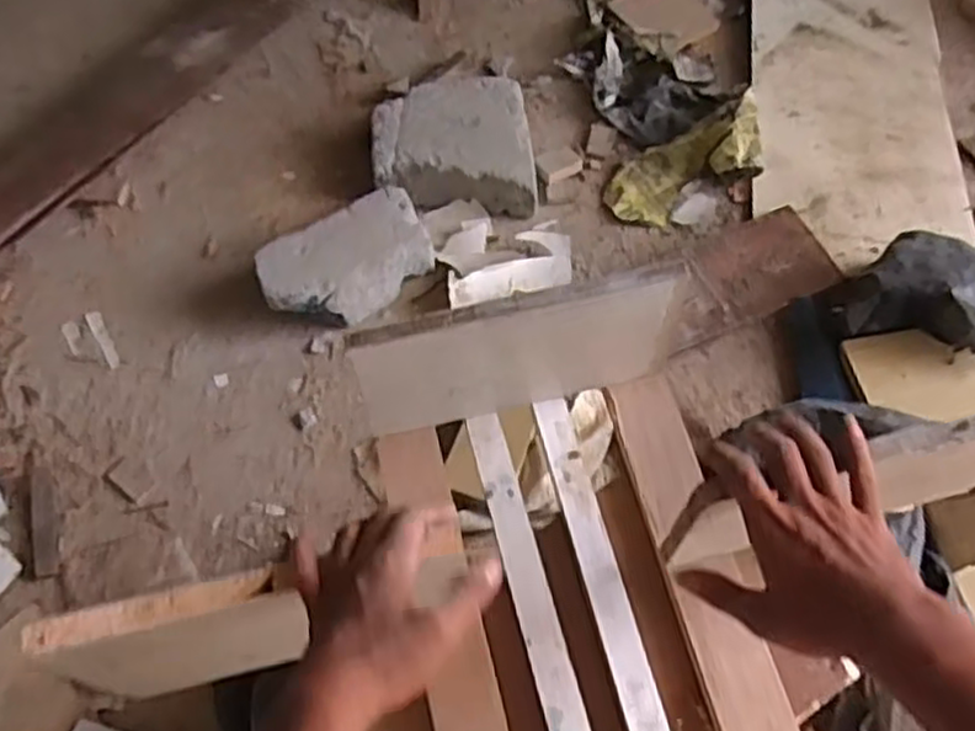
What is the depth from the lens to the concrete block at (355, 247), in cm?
105.9
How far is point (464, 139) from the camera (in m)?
1.113
